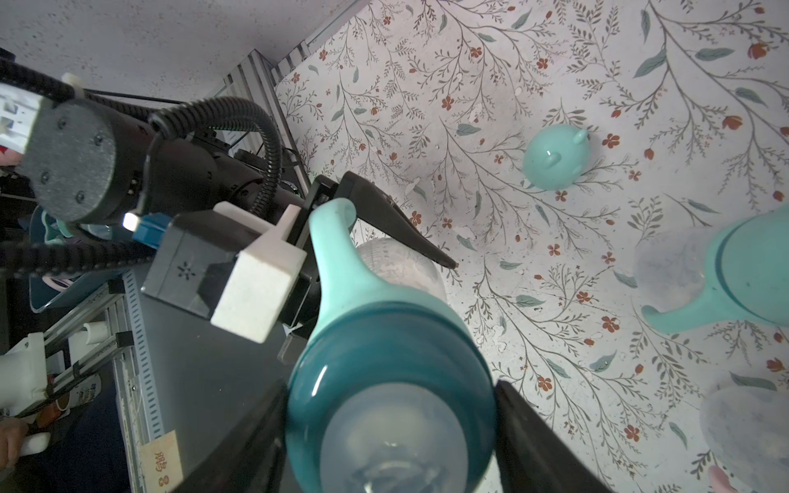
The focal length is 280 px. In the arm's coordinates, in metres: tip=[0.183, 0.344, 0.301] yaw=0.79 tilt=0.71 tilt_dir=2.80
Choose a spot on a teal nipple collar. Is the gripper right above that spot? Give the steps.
Teal nipple collar: at (384, 340)
Where the gripper would land: (393, 398)
Gap right in the image ~ 0.004 m
Gap up in the image ~ 0.021 m
Image right, in the arm's axes = (cos(yaw), sin(yaw)) = (cos(0.79), sin(0.79)) = (0.704, 0.710)
Image up, in the arm's axes = (-sin(yaw), cos(yaw)) = (-0.710, 0.704)
Move = gap right * image right + gap up * image up = 0.004 * (0.704, 0.710) + 0.021 * (-0.710, 0.704) = (-0.012, 0.018) m
Goal = tip + move = (0.183, 0.344) + (-0.012, 0.018) = (0.171, 0.362) m
Distance to move = sqrt((-0.012)**2 + 0.018**2) = 0.022 m
Lined up (within 0.02 m)? 0.022 >= 0.02, so no
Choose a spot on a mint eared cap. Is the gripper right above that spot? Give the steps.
Mint eared cap: at (556, 157)
Where the gripper would land: (393, 398)
Gap right in the image ~ 0.105 m
Gap up in the image ~ 0.171 m
Image right, in the arm's axes = (cos(yaw), sin(yaw)) = (cos(0.79), sin(0.79)) = (0.704, 0.710)
Image up, in the arm's axes = (-sin(yaw), cos(yaw)) = (-0.710, 0.704)
Move = gap right * image right + gap up * image up = 0.105 * (0.704, 0.710) + 0.171 * (-0.710, 0.704) = (-0.047, 0.195) m
Goal = tip + move = (0.183, 0.344) + (-0.047, 0.195) = (0.136, 0.539) m
Distance to move = sqrt((-0.047)**2 + 0.195**2) = 0.201 m
Lined up (within 0.02 m)? 0.201 >= 0.02, so no
